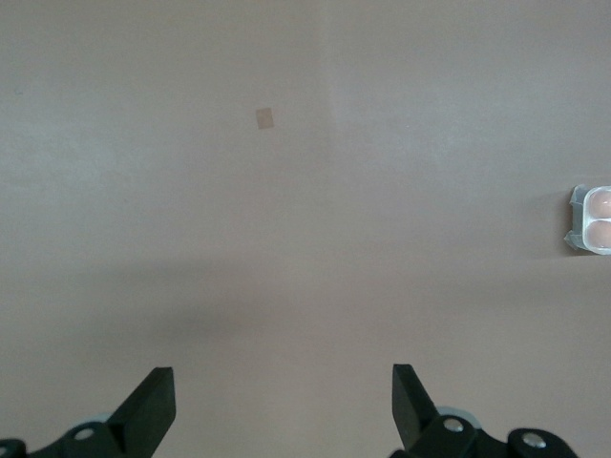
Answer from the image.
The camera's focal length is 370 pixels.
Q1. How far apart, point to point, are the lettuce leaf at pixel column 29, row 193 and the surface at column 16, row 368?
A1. I can't answer that: there isn't a lettuce leaf in the photo.

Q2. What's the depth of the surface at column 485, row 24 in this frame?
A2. Roughly 0.542 m.

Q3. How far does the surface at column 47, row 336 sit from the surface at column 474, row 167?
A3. Roughly 0.729 m.

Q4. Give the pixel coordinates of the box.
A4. column 592, row 220

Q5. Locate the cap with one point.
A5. This photo doesn't show any cap.

